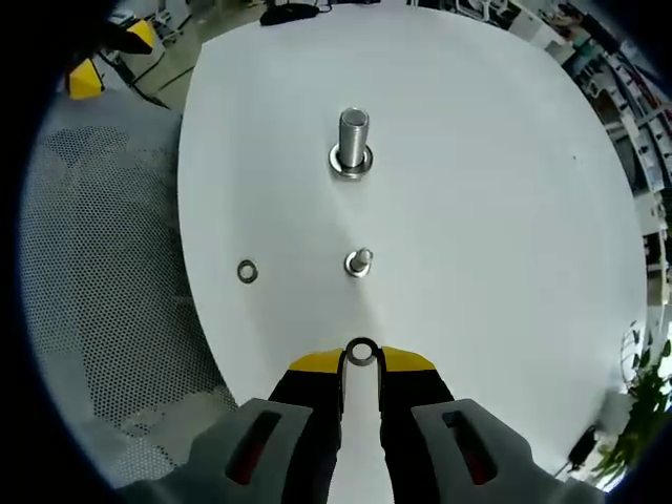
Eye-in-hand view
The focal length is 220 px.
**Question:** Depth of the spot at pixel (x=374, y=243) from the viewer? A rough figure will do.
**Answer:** Roughly 0.18 m from the viewpoint.

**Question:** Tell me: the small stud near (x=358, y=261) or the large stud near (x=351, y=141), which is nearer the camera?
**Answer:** The large stud is closer.

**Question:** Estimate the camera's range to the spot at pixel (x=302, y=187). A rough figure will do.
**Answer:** Around 0.19 m.

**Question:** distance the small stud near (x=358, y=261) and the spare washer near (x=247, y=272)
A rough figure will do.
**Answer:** Approximately 0.09 m.

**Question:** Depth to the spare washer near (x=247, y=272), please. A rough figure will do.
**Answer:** Somewhere near 0.17 m.

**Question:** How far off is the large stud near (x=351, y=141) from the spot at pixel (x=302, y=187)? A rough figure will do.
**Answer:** ~0.07 m

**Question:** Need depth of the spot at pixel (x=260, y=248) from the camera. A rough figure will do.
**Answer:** Around 0.18 m.

